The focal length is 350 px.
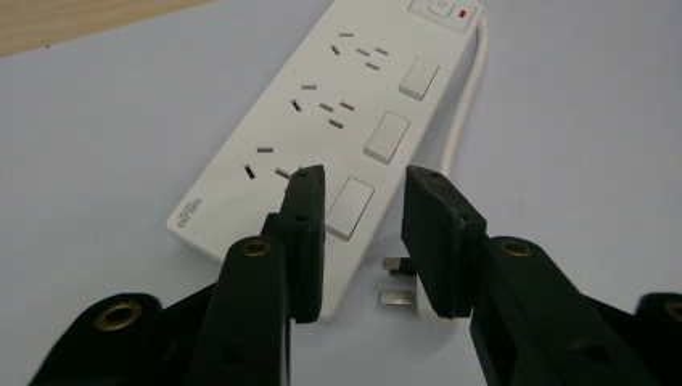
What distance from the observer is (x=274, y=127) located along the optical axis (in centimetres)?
17.8

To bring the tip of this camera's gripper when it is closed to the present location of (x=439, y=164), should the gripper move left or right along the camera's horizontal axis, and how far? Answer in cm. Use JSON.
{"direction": "right", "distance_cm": 4.2}

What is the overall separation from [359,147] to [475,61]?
0.11m

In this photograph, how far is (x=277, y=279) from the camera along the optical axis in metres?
0.07

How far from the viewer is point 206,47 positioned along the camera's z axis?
8.91 inches

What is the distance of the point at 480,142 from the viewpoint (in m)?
0.20

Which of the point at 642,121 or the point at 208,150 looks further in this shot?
the point at 642,121

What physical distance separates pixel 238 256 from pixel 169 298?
118 millimetres

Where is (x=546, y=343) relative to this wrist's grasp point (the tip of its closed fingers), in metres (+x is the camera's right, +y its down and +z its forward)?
(0.020, 0.016, -0.061)

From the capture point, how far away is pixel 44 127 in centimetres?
19.7

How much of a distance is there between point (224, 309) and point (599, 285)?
19.8 centimetres

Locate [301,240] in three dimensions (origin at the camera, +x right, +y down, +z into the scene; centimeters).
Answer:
(-0.9, 1.1, 8.0)

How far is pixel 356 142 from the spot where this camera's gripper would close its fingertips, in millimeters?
73

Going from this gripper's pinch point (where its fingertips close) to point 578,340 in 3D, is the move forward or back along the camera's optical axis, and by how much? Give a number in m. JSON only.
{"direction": "back", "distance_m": 0.061}

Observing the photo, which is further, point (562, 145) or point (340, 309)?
point (562, 145)

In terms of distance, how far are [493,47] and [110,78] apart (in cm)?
24.8

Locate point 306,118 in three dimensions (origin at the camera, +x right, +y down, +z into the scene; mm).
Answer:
(-17, -39, 182)

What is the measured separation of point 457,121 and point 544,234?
0.253 ft

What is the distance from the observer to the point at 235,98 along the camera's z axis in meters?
0.21

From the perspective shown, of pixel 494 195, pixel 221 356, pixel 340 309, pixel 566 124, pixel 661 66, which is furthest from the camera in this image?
pixel 661 66

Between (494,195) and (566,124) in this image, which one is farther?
(566,124)

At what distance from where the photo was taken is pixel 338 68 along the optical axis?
0.20 metres

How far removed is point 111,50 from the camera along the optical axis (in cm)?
22.1

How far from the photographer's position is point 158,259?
0.17m

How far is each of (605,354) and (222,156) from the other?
15.9 cm

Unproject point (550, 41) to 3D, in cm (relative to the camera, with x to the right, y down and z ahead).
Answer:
(14.8, -10.6, 24.1)

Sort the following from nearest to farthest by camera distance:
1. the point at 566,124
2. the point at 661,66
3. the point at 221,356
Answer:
the point at 221,356, the point at 566,124, the point at 661,66
